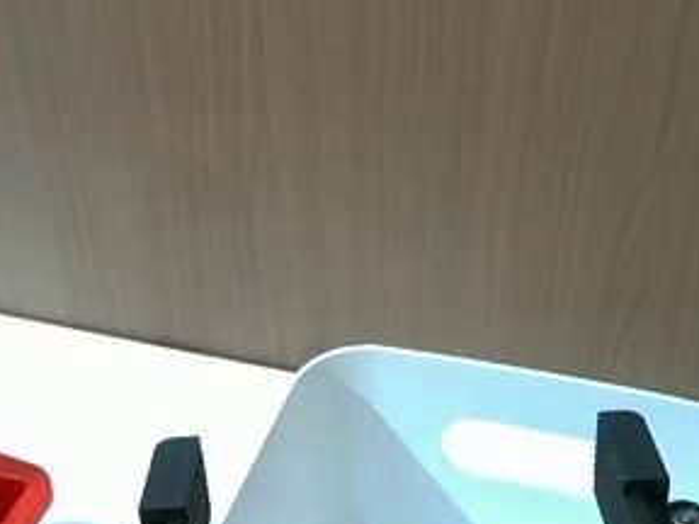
Operator: Along the viewing direction, how far away is pixel (641, 66) (cm)? Roughly is fine.
Robot: 40 centimetres.
Operator: Along the viewing direction, how far away is the white box at pixel (333, 406) (cm)? Roughly is fine.
Robot: 41 centimetres.
Operator: Along the viewing direction, how far away is pixel (168, 294) (cm)? Roughly is fine.
Robot: 56 centimetres.
Operator: Along the viewing direction, how far away is pixel (644, 384) (cm)? Roughly is fine.
Robot: 50 centimetres.
Operator: Along the viewing direction, how far away is pixel (688, 258) (cm)? Roughly is fine.
Robot: 45 centimetres.
